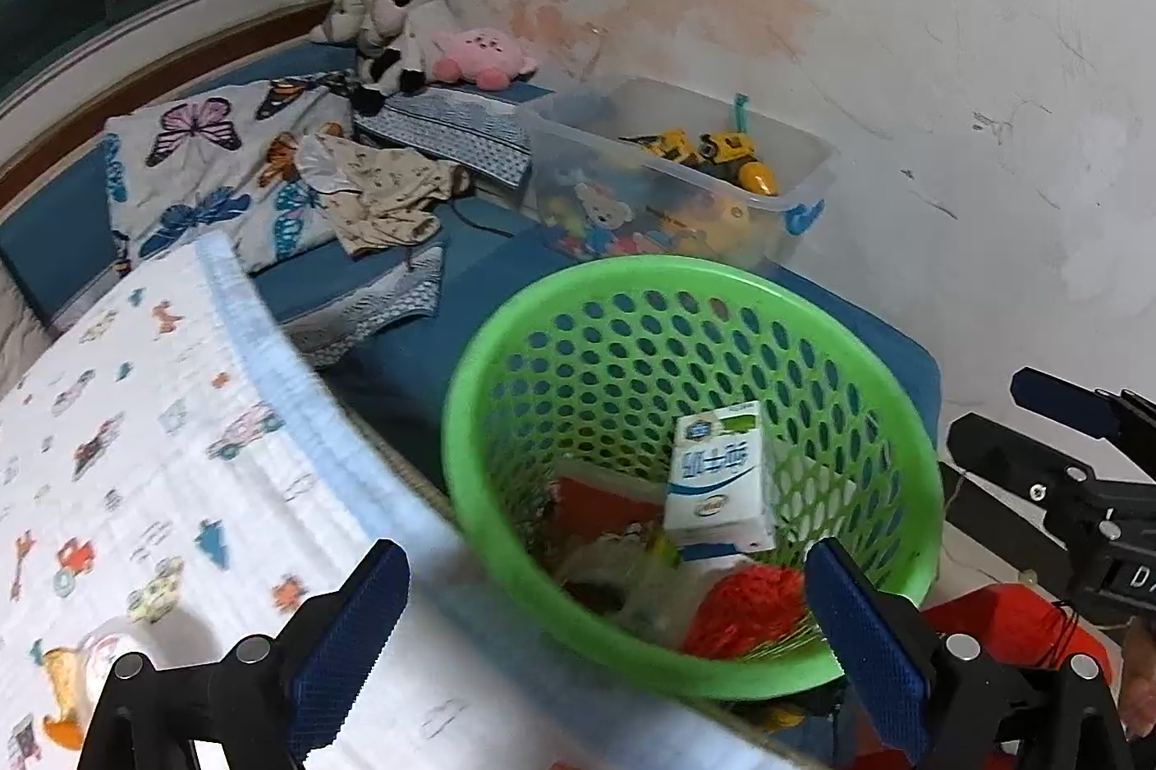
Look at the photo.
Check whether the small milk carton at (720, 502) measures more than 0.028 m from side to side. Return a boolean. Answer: True
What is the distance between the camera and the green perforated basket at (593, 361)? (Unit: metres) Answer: 0.357 m.
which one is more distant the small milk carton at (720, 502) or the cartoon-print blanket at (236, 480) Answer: The small milk carton.
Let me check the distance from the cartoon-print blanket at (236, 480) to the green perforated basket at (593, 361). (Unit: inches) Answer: 9.6 in.
